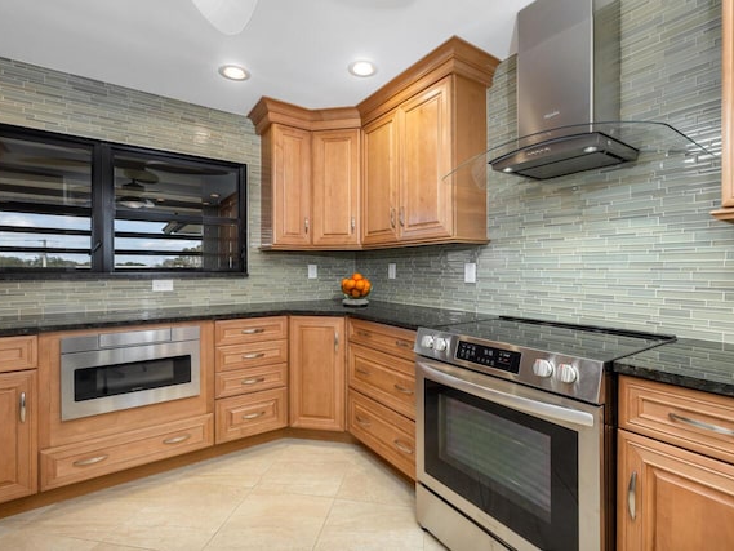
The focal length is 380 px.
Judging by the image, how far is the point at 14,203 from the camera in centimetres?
229

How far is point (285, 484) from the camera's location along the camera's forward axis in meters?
2.15

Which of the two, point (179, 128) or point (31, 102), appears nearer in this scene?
point (31, 102)

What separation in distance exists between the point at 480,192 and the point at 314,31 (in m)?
1.27

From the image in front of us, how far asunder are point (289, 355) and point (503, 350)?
1671 mm

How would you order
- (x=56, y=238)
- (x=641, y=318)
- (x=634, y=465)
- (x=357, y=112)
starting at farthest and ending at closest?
(x=357, y=112) → (x=56, y=238) → (x=641, y=318) → (x=634, y=465)

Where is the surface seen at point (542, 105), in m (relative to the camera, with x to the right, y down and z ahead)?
(0.80, -0.77, 1.70)

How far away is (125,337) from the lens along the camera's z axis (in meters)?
2.13

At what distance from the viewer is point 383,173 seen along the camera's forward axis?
2670 mm

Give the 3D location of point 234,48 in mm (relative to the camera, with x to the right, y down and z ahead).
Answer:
(-738, -1265, 2127)

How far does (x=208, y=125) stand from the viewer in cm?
292

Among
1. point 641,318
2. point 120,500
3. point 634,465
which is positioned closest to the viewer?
point 634,465

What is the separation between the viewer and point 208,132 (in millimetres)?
2917

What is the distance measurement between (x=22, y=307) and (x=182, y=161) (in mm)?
1350

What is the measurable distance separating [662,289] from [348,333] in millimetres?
1706

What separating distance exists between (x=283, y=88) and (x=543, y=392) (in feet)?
7.98

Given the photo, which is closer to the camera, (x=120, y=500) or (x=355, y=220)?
(x=120, y=500)

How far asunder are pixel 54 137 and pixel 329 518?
9.00 ft

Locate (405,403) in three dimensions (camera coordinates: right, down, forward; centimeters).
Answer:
(21, 69, 205)

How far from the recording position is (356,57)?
7.21 ft

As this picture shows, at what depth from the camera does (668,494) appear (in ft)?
3.34

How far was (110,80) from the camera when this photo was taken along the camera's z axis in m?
2.51

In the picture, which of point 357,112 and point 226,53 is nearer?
point 226,53
